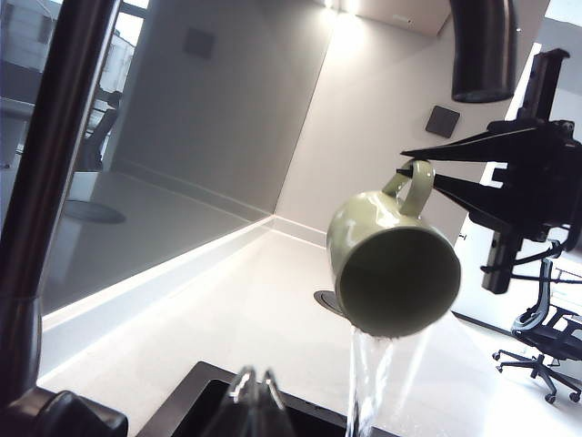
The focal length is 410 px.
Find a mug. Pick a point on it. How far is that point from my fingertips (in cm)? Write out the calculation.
Where the fingertips would meet: pixel (258, 385), depth: about 9.5 cm
Mug: pixel (395, 266), depth: about 35.8 cm
Ahead = object depth - fingertip depth = 35.8 - 9.5 = 26.3 cm
Right of the fingertips: about 9.3 cm
Down from the fingertips: about 0.3 cm
Straight-line distance = sqrt(ahead^2 + right^2 + down^2) = sqrt(26.3^2 + 9.3^2 + 0.3^2) = 27.9 cm
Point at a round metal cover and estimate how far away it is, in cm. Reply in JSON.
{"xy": [89, 211], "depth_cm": 41.4}
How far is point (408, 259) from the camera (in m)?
0.35
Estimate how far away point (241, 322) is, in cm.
61.5
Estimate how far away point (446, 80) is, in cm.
126.6
